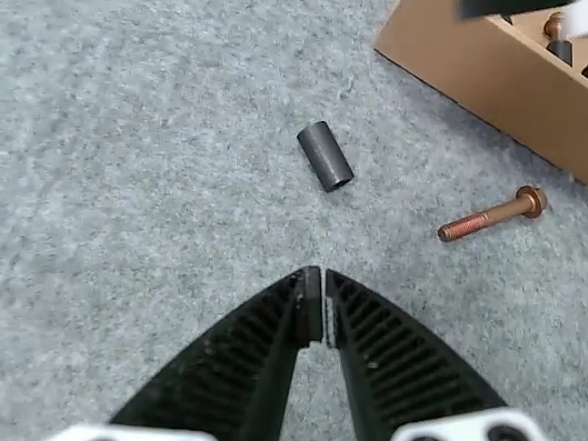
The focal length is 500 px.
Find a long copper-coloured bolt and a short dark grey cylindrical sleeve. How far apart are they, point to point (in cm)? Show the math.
Long copper-coloured bolt: at (490, 218), depth ≈ 27.8 cm
Short dark grey cylindrical sleeve: at (324, 154), depth ≈ 25.3 cm
Gap in the image plane ≈ 9.7 cm
Depth gap = 27.8 - 25.3 = 2.5 cm
Straight-line distance = √(gap in the image plane² + depth gap²) = √(9.7² + 2.5²) = 10.0 cm
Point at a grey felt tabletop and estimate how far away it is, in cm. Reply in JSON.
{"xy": [133, 103], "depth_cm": 24.7}
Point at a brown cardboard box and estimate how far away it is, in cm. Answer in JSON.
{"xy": [524, 92], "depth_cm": 27.6}
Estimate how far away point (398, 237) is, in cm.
26.6
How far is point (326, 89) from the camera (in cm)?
28.5
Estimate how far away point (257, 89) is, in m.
0.27
